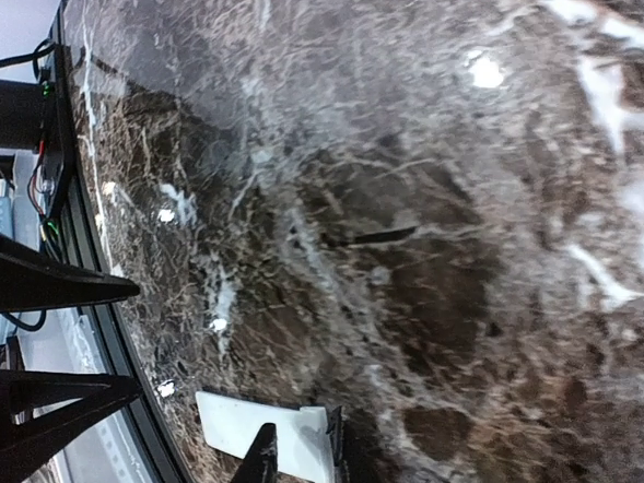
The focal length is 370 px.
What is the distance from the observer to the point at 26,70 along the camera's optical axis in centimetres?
34.1

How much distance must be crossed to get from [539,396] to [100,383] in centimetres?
16.1

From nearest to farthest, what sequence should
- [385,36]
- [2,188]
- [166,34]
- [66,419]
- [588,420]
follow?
[588,420]
[385,36]
[66,419]
[166,34]
[2,188]

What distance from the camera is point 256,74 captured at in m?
0.11

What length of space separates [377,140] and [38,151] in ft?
1.06

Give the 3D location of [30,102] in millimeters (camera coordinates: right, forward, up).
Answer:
(-244, 234, 120)

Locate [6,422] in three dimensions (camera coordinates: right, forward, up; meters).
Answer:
(-0.113, 0.089, -0.065)

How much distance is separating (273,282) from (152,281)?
3.01 inches

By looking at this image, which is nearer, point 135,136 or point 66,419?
point 66,419

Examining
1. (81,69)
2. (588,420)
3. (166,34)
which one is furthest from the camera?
(81,69)

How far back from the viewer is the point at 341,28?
9.1 centimetres

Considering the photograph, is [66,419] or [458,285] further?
[66,419]

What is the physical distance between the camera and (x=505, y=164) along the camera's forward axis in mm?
69

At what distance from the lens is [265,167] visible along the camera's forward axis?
0.360 ft

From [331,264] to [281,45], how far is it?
2.71 inches

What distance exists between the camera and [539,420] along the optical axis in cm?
6.4

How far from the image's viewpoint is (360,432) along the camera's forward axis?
92mm

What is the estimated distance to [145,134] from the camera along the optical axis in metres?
0.16

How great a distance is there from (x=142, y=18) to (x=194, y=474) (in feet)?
0.78

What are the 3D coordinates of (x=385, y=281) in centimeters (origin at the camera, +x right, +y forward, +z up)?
(1.5, 8.7, -0.9)

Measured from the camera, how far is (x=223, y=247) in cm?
12.2

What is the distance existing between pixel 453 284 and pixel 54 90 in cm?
34.7

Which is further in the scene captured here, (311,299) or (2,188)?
(2,188)
